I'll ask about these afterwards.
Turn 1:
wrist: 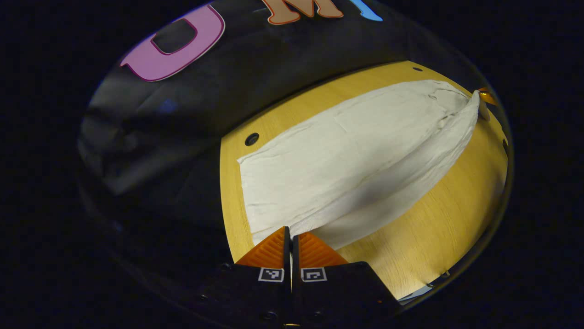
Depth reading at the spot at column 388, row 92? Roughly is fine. 31 cm.
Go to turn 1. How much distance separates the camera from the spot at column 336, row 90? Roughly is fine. 40 cm.
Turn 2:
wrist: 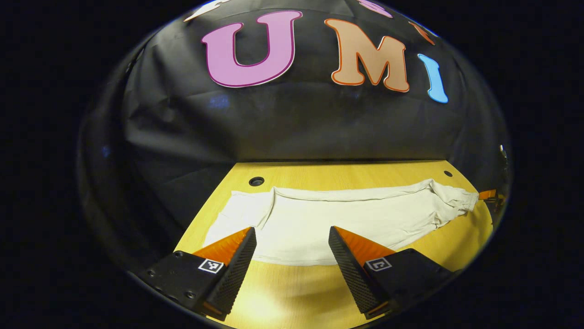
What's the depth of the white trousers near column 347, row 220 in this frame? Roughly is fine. 32 cm.
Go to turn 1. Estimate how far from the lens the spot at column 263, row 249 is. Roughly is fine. 10 cm.
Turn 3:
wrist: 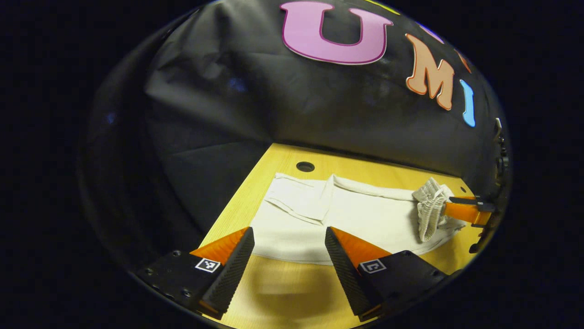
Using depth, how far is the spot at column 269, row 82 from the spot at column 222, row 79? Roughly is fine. 15 cm.
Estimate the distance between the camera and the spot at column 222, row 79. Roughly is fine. 34 cm.
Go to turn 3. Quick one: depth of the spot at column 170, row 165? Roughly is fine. 39 cm.
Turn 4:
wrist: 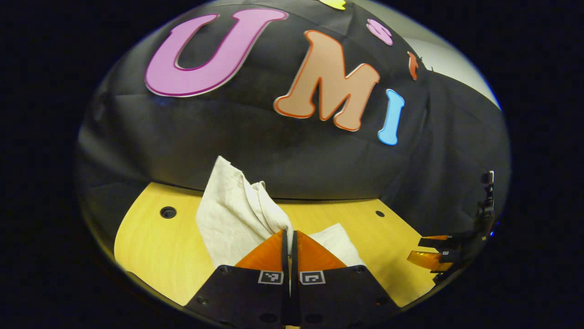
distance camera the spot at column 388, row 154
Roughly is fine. 53 cm.
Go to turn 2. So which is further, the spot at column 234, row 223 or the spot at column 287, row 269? The spot at column 234, row 223.
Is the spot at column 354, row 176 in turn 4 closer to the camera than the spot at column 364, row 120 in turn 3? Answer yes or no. No.
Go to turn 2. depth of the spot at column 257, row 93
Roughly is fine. 38 cm.
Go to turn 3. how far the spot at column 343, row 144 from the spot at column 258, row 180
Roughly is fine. 30 cm.
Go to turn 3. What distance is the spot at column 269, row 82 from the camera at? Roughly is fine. 36 cm.
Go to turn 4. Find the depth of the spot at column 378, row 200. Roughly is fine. 68 cm.
